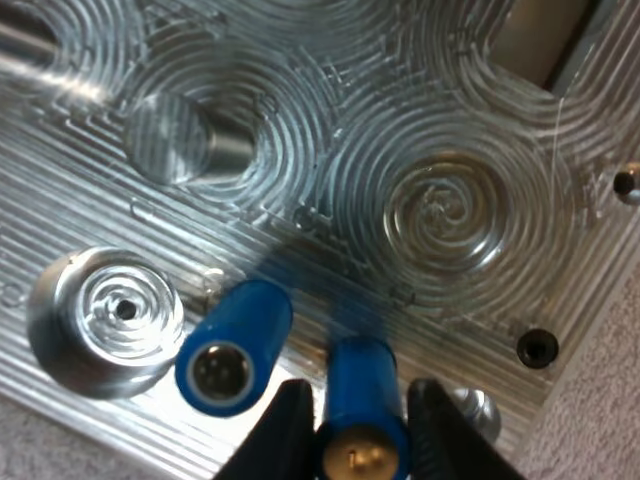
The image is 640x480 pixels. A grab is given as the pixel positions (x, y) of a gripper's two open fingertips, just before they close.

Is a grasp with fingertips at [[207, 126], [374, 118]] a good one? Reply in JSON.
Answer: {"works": false, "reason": "finger_hits_object"}

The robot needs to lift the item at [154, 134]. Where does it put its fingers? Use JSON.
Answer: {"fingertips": [[121, 143], [288, 142]]}

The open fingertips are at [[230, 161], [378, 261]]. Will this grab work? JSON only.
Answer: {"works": false, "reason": "misses"}

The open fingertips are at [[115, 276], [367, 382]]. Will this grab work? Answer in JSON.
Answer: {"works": true}

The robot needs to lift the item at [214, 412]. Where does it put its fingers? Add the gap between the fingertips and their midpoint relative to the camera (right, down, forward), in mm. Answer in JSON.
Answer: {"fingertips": [[166, 287], [320, 366]], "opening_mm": 40, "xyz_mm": [-19, 18, 142]}

